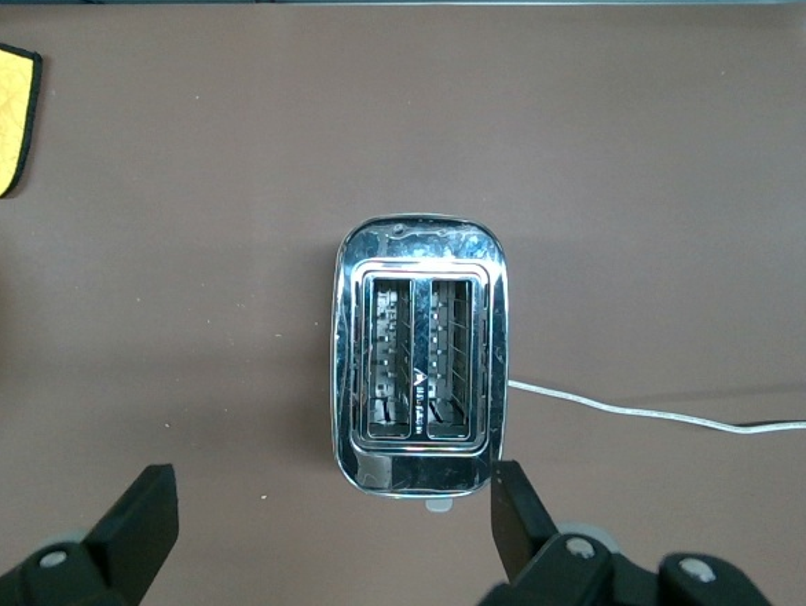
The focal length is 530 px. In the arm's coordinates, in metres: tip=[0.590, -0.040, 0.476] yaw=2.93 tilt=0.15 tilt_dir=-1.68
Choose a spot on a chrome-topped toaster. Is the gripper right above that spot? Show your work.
Chrome-topped toaster: at (424, 356)
Where the gripper would land: (359, 356)
Error right in the picture ≈ 0.056 m
Error up in the picture ≈ 0.000 m
Picture right, in the arm's axes = (cos(yaw), sin(yaw)) = (cos(2.93), sin(2.93)) = (-0.978, 0.210)
Picture up, in the arm's axes = (-sin(yaw), cos(yaw)) = (-0.210, -0.978)
Move = error right · picture right + error up · picture up = 0.056 · (-0.978, 0.210) + 0.000 · (-0.210, -0.978) = (-0.055, 0.012) m
Target = tip + move = (0.590, -0.040) + (-0.055, 0.012) = (0.535, -0.028) m
Distance to move = √((-0.055)² + 0.012²) = 0.056 m
Lined up (within 0.02 m)? 0.056 ≥ 0.02, so no
